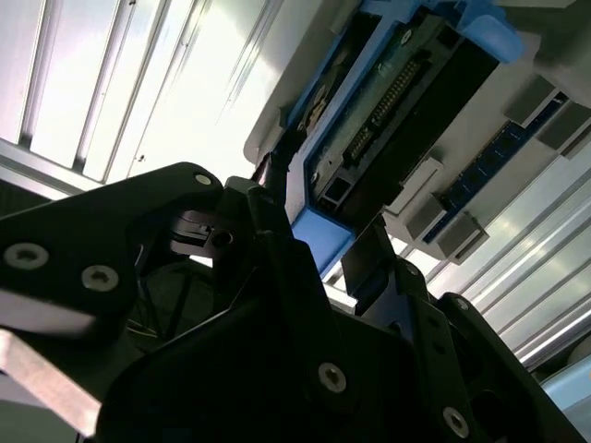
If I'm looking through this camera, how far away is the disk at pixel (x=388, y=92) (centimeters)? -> The depth is 11.2 cm.
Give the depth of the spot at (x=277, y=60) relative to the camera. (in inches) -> 9.7 in.
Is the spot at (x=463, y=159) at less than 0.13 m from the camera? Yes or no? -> no
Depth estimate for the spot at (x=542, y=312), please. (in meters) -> I'd say 0.380 m.
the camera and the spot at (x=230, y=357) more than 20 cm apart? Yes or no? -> no
